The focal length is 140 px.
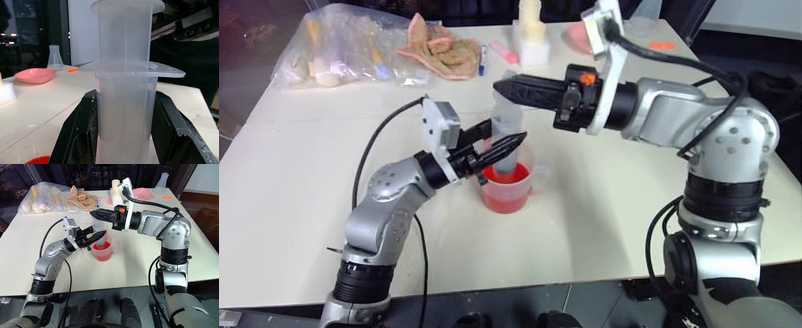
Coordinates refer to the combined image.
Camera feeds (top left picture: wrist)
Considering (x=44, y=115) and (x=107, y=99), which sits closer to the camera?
(x=107, y=99)

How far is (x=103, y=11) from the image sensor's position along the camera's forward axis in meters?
0.07

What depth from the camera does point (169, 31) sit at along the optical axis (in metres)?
0.12

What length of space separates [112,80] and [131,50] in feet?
0.06

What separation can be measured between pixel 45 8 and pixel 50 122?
3.429 ft

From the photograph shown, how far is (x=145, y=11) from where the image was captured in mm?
69

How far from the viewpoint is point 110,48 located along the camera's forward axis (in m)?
0.07

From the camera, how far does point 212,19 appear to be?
0.10 metres

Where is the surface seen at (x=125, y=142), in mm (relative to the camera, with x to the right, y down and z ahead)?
(10, 36, 81)

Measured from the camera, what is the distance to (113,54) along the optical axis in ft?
0.24

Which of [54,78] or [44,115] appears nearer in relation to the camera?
[44,115]

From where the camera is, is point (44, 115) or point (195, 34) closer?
point (195, 34)

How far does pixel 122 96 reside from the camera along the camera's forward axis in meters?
0.07

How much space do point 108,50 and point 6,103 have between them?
0.49 metres

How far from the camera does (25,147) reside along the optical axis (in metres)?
0.25

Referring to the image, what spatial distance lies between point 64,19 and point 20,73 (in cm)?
68.0

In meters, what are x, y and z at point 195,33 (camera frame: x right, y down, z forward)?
(0.068, -0.040, 0.106)

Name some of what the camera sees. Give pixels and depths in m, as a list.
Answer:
- plunger (124, 33): 0.070 m
